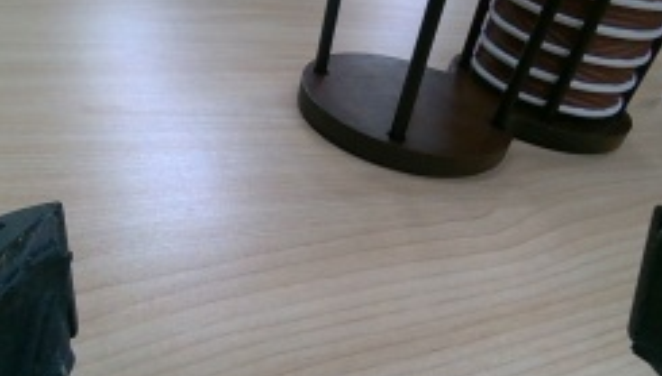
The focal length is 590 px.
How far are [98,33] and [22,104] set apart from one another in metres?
0.089

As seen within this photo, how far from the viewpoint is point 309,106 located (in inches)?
10.87

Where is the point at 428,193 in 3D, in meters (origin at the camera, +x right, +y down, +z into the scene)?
(0.041, 0.003, 0.251)

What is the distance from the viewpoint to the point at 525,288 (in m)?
0.212

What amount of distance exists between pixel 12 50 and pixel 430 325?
233mm

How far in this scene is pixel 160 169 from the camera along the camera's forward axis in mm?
221

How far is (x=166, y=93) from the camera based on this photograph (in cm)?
27.3

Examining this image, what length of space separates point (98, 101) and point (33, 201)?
7.8cm

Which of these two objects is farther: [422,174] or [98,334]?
[422,174]

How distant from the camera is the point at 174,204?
20.5 cm

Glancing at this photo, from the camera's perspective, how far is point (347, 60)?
321mm

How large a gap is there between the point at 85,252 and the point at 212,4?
10.21 inches

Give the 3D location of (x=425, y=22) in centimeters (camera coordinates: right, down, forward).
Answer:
(3.6, -6.3, 23.0)

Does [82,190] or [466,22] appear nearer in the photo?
[82,190]

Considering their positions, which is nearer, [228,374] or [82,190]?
[228,374]

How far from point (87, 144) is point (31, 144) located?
0.067 ft

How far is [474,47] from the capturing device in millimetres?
354

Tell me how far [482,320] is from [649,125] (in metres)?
0.257

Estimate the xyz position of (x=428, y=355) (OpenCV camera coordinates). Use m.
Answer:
(0.028, 0.050, 0.173)

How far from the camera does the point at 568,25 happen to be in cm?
29.2

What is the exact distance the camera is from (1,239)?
7.2cm

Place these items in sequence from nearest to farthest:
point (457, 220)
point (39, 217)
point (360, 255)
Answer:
1. point (39, 217)
2. point (360, 255)
3. point (457, 220)

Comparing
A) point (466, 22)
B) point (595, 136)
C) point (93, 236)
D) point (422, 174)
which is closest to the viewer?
point (93, 236)
